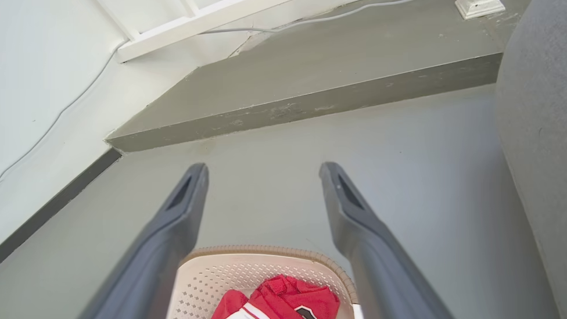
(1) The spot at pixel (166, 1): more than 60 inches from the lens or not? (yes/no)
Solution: No
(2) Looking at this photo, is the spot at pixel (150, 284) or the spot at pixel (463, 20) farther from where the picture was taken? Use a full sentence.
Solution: Between the spot at pixel (150, 284) and the spot at pixel (463, 20), the greater distance from the camera belongs to the spot at pixel (463, 20).
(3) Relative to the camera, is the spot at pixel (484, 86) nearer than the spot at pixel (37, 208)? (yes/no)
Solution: Yes
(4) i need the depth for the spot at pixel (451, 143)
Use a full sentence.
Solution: Looking through the camera, the spot at pixel (451, 143) is about 20.6 inches away.
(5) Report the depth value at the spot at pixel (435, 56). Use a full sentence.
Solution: The spot at pixel (435, 56) appears at a camera distance of 21.9 inches.
